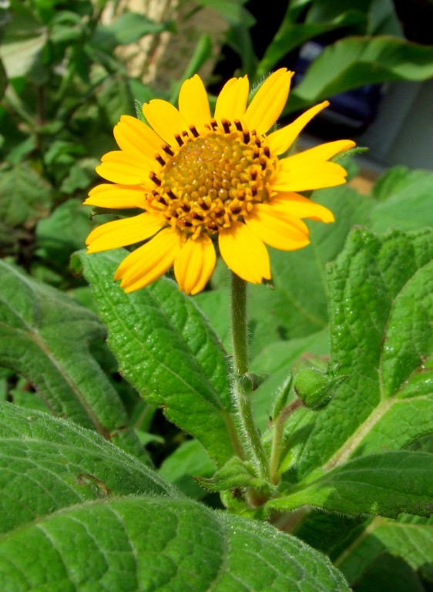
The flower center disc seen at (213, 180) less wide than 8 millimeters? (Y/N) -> N.
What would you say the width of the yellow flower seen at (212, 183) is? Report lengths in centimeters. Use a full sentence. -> Width-wise, the yellow flower seen at (212, 183) comes in at 4 centimeters.
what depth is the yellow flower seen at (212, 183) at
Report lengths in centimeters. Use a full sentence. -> The range from the camera to the yellow flower seen at (212, 183) is 15 centimeters.
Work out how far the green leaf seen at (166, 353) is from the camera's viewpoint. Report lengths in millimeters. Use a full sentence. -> The camera sees the green leaf seen at (166, 353) at a depth of 169 millimeters.
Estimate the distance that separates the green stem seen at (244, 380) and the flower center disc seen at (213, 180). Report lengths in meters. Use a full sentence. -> A straight line from the green stem seen at (244, 380) to the flower center disc seen at (213, 180) would be 0.03 meters long.
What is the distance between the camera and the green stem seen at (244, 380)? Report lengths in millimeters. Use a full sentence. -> The range from the camera to the green stem seen at (244, 380) is 143 millimeters.
